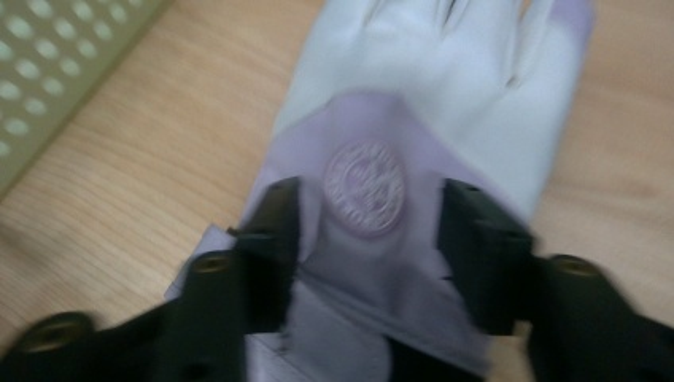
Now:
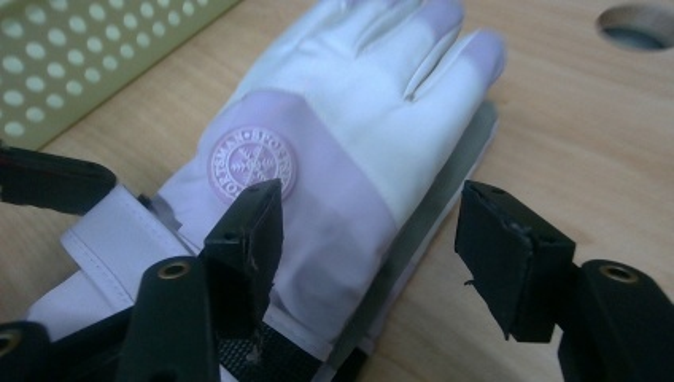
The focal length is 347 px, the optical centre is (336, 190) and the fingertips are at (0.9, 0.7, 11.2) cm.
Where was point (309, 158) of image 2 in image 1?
[415, 164]
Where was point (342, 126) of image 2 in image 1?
[445, 124]
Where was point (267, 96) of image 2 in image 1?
[360, 99]
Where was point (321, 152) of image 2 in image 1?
[428, 155]
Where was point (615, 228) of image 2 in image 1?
out of view
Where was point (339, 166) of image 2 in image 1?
[449, 168]
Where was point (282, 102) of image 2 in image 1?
[378, 105]
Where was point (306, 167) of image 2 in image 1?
[413, 175]
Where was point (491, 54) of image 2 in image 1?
[584, 18]
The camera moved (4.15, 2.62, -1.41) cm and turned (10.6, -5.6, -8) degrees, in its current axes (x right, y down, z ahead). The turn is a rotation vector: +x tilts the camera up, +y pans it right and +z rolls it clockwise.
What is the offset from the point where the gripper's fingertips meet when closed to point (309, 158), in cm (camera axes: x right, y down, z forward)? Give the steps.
Match in image 1: (415, 164)
Lens distortion: small
Corrected for the turn = (415, 164) rotated by (-10.6, 5.6, 8) degrees = (451, 243)
Parallax in x = 451 − 309 = 142 px
Pixels from centre = 451 − 336 = 115 px
Depth = (focal length × move right − pixels from centre × move ahead) / parallax = (347 × 4.15 − 115 × (-1.41)) / 142 = (1440.05 − (-162.15)) / 142 = 1602.2 / 142 = 11.3 cm
Right of the camera = (x − centre x) × depth / focal length = (309 − 336) × 11.3 / 347 = -0.9 cm
Down from the camera = (y − centre y) × depth / focal length = (158 − 190) × 11.3 / 347 = -1.0 cm
Offset = (right, down, depth) − fingertips = (-0.9, -1.0, 11.3) − (0.9, 0.7, 11.2) = (-1.8, -1.7, 0.1) cm
Is that point where the fingertips would close? maybe
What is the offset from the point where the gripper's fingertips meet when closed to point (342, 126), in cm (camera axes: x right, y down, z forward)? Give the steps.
Match in image 1: (445, 124)
Lens distortion: small
Corrected for the turn = (445, 124) rotated by (-10.6, 5.6, 8) degrees = (486, 206)
Parallax in x = 486 − 342 = 144 px
Pixels from centre = 486 − 336 = 150 px
Depth = (focal length × move right − pixels from centre × move ahead) / parallax = (347 × 4.15 − 150 × (-1.41)) / 144 = (1440.05 − (-211.5)) / 144 = 1651.55 / 144 = 11.5 cm
Right of the camera = (x − centre x) × depth / focal length = (342 − 336) × 11.5 / 347 = 0.2 cm
Down from the camera = (y − centre y) × depth / focal length = (126 − 190) × 11.5 / 347 = -2.1 cm
Offset = (right, down, depth) − fingertips = (0.2, -2.1, 11.5) − (0.9, 0.7, 11.2) = (-0.7, -2.8, 0.3) cm
Is that point where the fingertips would close? no
